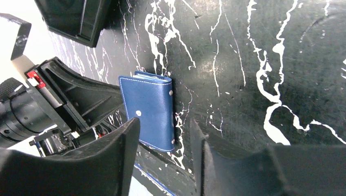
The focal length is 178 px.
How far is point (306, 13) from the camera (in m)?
0.109
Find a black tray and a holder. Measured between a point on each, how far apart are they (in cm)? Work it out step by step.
Black tray: pixel (75, 19), depth ≈ 28.0 cm
Holder: pixel (150, 110), depth ≈ 23.3 cm
Gap in the image plane ≈ 19.0 cm
Depth gap = 28.0 − 23.3 = 4.7 cm
Total distance = √(gap in the image plane² + depth gap²) = √(19.0² + 4.7²) = 19.6 cm
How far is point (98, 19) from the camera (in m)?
0.237
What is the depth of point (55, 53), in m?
0.593
